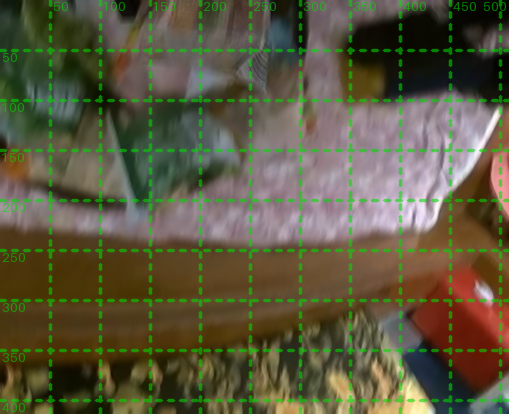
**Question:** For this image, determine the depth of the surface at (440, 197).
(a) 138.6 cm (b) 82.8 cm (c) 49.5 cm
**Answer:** c

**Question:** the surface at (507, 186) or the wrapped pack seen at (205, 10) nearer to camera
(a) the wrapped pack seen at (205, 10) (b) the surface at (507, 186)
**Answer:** a

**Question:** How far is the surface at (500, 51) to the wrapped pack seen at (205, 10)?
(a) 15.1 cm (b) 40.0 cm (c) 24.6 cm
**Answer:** a

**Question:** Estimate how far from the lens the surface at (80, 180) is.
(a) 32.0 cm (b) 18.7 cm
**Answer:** b

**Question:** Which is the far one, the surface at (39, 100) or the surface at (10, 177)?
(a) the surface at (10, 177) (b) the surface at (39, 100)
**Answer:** a

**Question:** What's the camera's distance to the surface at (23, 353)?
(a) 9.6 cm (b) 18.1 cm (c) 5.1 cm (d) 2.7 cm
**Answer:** b

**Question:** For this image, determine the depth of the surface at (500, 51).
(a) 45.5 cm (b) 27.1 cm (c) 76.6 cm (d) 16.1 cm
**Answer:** d

